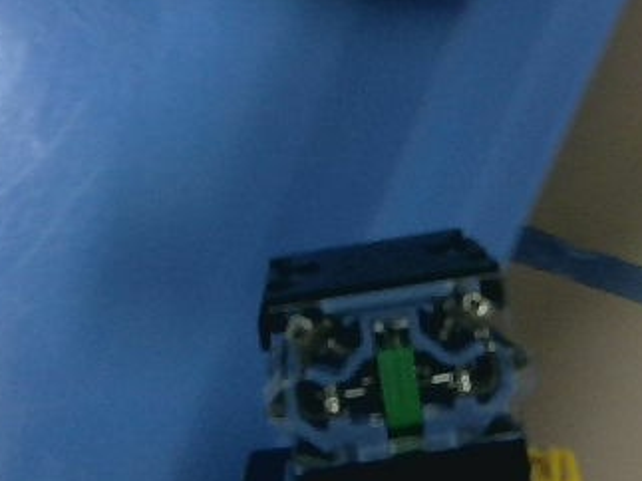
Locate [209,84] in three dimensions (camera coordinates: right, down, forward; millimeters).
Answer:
(-24, -34, 197)

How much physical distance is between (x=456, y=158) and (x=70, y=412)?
0.104 metres

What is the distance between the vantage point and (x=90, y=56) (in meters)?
0.191

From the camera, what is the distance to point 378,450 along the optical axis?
5.14 inches

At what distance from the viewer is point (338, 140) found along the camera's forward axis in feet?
0.670

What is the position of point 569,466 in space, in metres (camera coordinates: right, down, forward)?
(0.039, 0.035, 0.148)

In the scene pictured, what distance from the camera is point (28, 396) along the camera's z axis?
208mm

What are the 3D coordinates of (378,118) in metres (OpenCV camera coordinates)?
(0.013, -0.027, 0.204)

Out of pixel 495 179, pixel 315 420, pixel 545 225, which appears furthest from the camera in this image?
pixel 545 225

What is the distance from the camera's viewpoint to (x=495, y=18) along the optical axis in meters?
0.194

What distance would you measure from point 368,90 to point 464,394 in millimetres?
91

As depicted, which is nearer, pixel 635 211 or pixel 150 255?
pixel 150 255

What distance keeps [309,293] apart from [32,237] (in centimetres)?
8.9

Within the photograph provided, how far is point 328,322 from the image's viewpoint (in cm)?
13.3

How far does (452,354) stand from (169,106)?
0.094m

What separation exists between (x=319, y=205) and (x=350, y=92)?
0.026 metres

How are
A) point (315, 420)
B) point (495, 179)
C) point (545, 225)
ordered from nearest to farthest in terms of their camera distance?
point (315, 420) → point (495, 179) → point (545, 225)

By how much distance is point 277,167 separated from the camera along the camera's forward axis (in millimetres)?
204

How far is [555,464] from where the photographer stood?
14.7 centimetres

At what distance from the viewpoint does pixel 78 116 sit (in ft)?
0.635

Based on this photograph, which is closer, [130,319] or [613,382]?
[130,319]

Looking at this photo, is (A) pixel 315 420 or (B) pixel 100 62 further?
(B) pixel 100 62

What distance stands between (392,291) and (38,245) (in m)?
0.098
